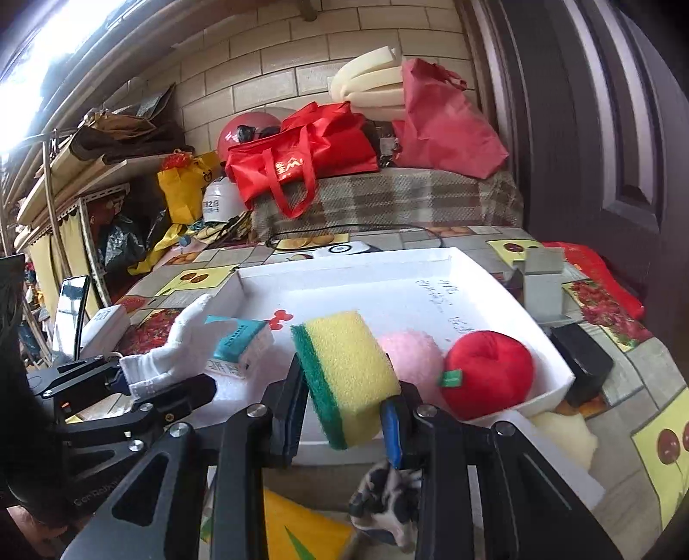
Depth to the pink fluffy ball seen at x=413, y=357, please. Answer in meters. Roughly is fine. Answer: 0.15
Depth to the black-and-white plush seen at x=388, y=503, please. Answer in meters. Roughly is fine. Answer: 0.09
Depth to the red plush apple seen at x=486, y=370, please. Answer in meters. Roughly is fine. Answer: 0.14
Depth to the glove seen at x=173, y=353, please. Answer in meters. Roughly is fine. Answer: 0.12
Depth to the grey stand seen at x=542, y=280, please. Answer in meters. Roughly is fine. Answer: 0.23
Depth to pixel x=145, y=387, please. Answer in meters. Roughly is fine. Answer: 0.10
